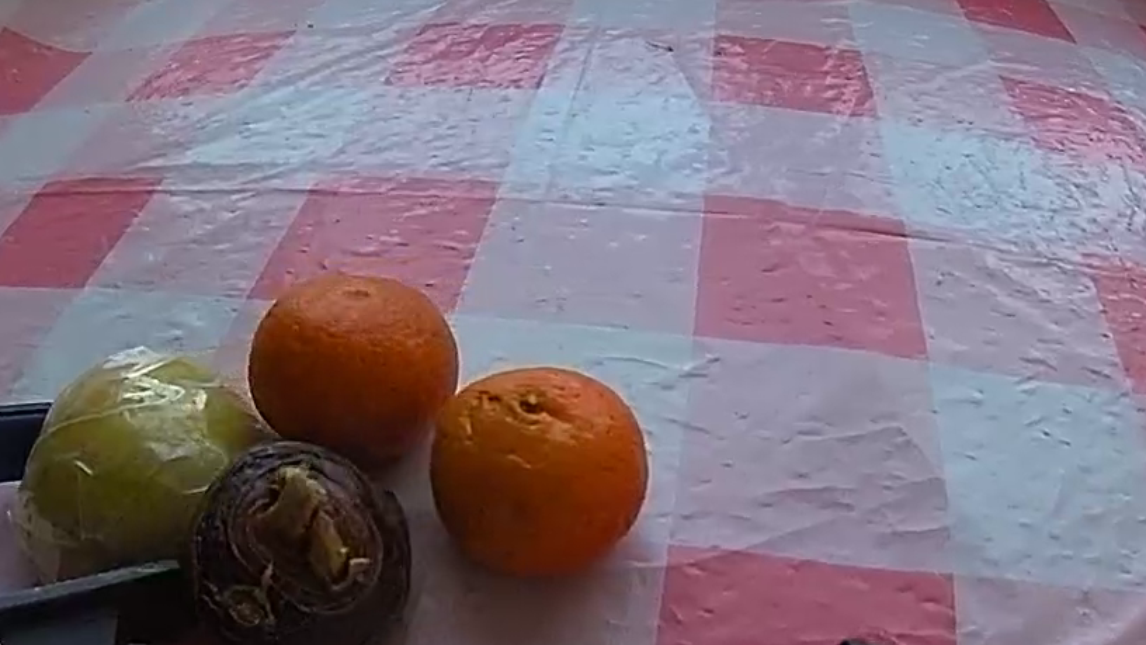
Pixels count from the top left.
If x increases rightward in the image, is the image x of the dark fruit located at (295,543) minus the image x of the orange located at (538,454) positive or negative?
Negative.

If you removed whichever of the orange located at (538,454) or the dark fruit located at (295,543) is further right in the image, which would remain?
The dark fruit.

